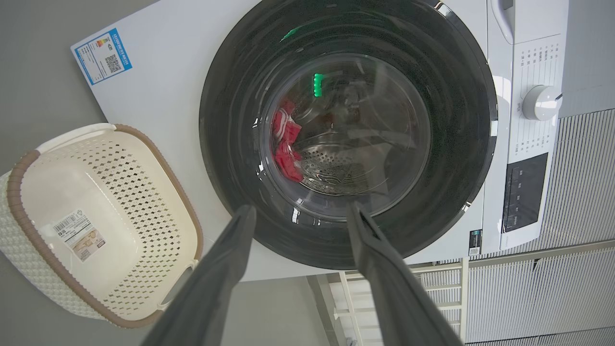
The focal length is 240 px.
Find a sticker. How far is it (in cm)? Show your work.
Location: (101, 54)
Edge pixels: (94, 38), (111, 75)
Size in the image = √((111 - 94)² + (75 - 38)²) = 41 px
True size ≈ 6.8 cm
Distance from the camera = focal length · true size / size in the image = 240 · 6.8 / 41 = 39.8 cm
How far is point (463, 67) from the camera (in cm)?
31.5
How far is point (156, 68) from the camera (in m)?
0.396
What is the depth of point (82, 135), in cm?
30.2
